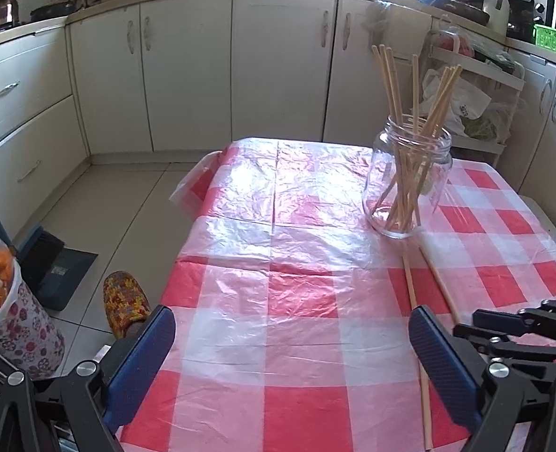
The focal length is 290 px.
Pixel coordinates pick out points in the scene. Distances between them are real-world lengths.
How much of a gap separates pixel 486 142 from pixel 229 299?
1.059 meters

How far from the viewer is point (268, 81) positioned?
99.7 cm

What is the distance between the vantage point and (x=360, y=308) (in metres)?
0.225

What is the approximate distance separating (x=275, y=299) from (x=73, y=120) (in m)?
1.330

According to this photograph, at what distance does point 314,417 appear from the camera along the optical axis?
15.4 cm

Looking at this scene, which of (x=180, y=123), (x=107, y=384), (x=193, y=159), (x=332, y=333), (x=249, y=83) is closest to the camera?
(x=107, y=384)

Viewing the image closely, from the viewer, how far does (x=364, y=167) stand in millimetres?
414

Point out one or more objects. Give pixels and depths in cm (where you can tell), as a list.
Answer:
- clear glass jar (408, 184)
- plastic bag (1, 295)
- dustpan (57, 269): 67.6 cm
- red-and-white checked table (293, 297): 23.1 cm
- slipper (126, 302): 55.9 cm

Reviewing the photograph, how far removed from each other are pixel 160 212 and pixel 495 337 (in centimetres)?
102.8

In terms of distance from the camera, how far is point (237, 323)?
0.681 feet

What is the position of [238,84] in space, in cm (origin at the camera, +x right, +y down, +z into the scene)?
(-15.6, -53.7, 100.9)

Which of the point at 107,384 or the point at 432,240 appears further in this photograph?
the point at 432,240

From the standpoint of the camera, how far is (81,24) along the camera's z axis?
2.552ft

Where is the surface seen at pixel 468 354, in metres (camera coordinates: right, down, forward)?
(0.060, 0.041, 0.072)

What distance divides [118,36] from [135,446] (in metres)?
1.270

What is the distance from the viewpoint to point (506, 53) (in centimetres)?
65.2

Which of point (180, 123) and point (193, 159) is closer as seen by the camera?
point (180, 123)

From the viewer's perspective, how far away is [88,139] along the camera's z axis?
3.748ft
